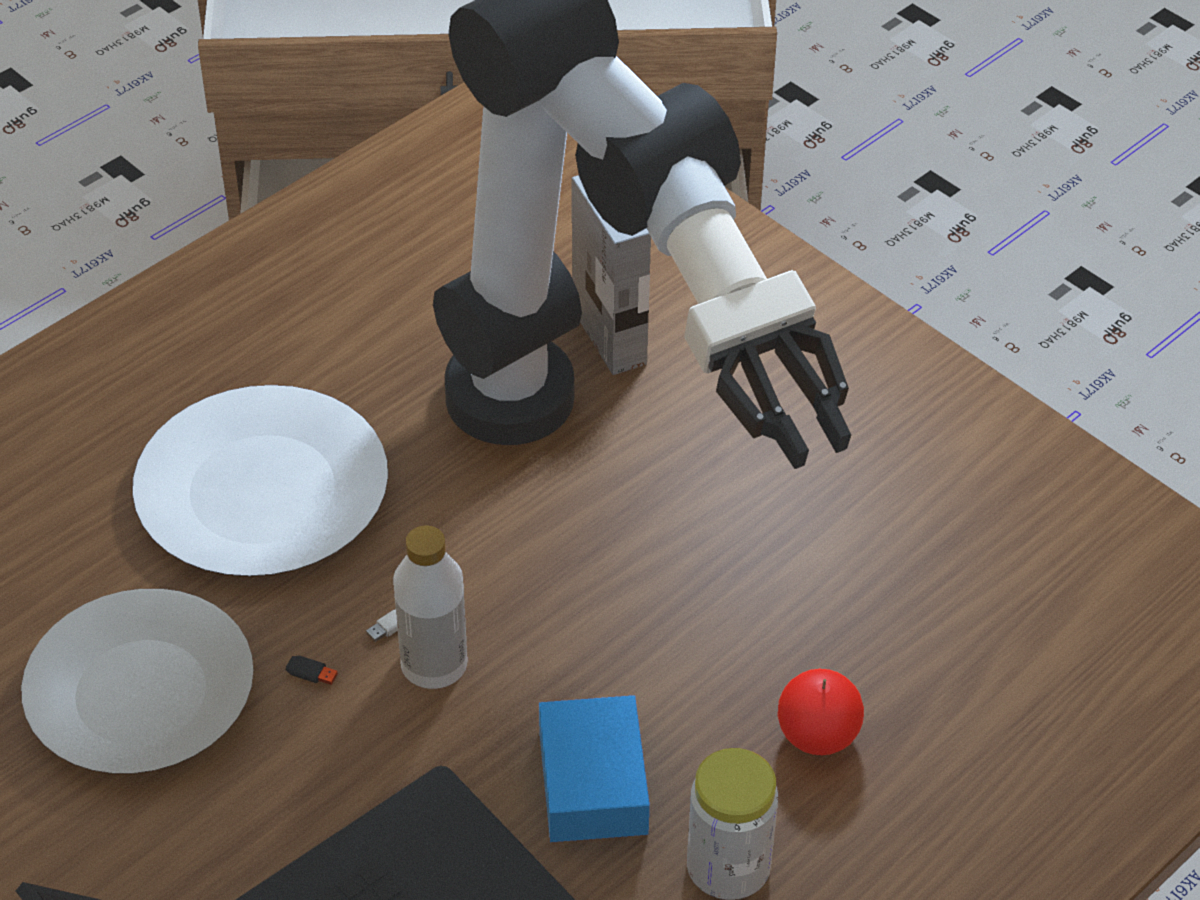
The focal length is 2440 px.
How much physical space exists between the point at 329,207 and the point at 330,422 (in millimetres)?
296

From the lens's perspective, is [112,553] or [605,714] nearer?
[605,714]

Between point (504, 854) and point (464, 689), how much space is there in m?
0.17

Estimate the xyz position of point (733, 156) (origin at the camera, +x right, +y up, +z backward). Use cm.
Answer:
(10.3, 22.7, -188.3)

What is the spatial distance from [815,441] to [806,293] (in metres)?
0.35

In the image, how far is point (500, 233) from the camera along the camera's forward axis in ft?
6.46

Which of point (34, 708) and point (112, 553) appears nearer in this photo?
point (34, 708)

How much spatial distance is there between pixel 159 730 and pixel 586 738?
1.121ft

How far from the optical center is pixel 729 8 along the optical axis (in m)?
2.95

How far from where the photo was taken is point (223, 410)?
2.15 m

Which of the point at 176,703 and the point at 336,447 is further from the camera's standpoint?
the point at 336,447

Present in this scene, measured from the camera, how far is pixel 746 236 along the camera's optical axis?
2.33 metres

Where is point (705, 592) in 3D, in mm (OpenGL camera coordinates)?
(88, -119, -2032)

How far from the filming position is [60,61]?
144.25 inches

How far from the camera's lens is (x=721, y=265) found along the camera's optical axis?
182.0 centimetres

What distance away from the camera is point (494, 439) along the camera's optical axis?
2133 mm

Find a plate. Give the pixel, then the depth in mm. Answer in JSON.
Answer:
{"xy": [137, 680], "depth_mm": 1962}

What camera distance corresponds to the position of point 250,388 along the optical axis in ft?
7.09
